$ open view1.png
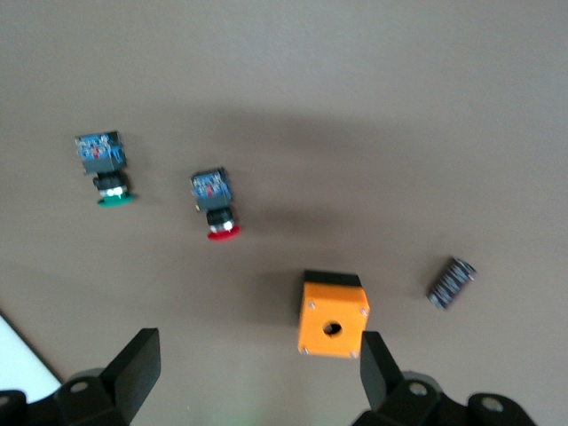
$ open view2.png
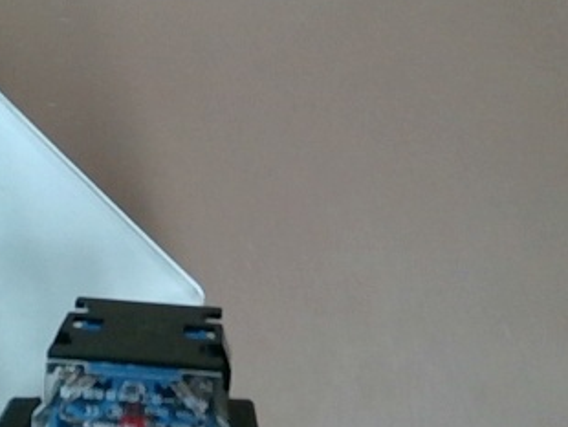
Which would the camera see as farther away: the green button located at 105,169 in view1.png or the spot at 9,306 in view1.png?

the spot at 9,306 in view1.png

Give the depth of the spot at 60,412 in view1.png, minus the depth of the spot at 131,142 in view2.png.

-379 millimeters

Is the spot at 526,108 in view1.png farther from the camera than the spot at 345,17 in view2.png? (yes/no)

no

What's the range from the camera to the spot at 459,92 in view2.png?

490 millimeters

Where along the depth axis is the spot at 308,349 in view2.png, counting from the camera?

463 millimeters

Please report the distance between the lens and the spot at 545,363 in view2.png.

468 millimeters

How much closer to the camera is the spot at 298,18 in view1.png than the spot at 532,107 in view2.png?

164 millimeters

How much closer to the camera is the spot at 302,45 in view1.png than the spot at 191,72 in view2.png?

149 millimeters

